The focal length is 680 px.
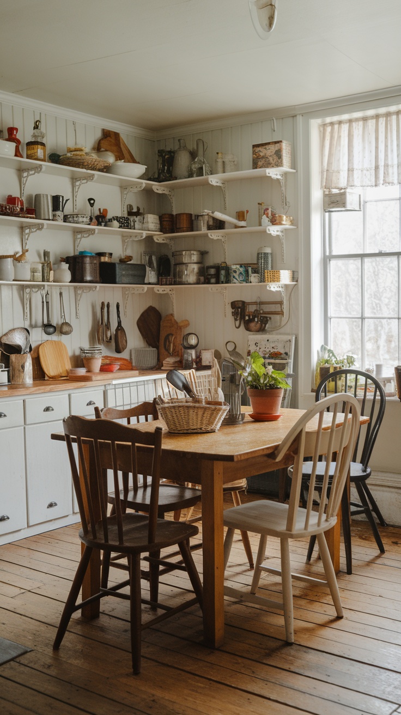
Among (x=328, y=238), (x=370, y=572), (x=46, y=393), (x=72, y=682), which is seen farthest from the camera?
(x=328, y=238)

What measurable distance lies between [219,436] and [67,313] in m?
2.37

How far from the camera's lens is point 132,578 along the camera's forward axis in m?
2.51

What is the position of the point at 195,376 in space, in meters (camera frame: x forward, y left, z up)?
(4.43, 0.03, -0.13)

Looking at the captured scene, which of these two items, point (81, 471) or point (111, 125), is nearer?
point (81, 471)

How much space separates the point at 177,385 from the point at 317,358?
2.22m

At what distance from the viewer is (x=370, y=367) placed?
484 centimetres

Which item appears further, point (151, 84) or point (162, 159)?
point (162, 159)

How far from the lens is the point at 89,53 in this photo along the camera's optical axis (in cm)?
379

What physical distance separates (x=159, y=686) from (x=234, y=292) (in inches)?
134

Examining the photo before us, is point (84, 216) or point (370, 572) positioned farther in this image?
point (84, 216)

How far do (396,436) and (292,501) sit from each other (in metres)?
2.15

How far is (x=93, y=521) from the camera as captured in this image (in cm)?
257

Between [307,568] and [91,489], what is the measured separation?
4.54 ft

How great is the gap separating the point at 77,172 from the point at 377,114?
6.90ft

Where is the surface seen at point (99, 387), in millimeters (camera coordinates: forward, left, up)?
(4523, 668, -200)

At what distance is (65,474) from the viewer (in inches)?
170

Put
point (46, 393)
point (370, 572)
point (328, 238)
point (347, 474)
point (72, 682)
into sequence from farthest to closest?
1. point (328, 238)
2. point (46, 393)
3. point (370, 572)
4. point (347, 474)
5. point (72, 682)

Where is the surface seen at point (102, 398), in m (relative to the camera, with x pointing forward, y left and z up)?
(4.55, 0.65, -0.27)

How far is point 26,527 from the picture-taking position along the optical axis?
162 inches

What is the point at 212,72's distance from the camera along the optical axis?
416cm

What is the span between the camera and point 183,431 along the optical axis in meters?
2.94

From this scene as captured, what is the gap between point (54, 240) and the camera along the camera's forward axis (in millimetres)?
4805
